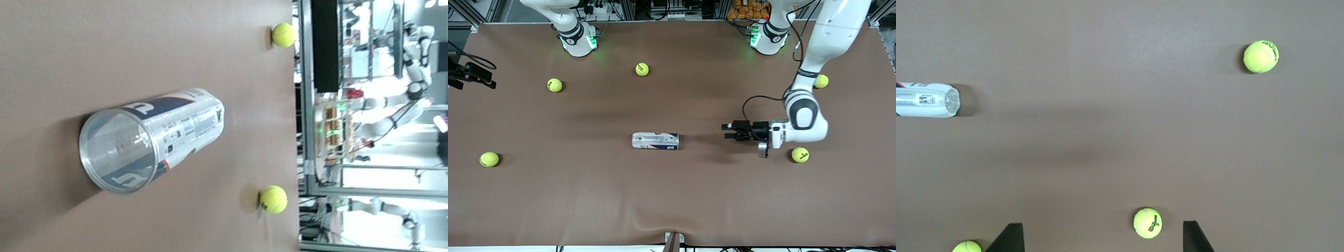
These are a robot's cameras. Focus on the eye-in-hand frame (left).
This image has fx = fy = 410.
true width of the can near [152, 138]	0.075 meters
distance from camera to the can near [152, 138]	0.354 meters
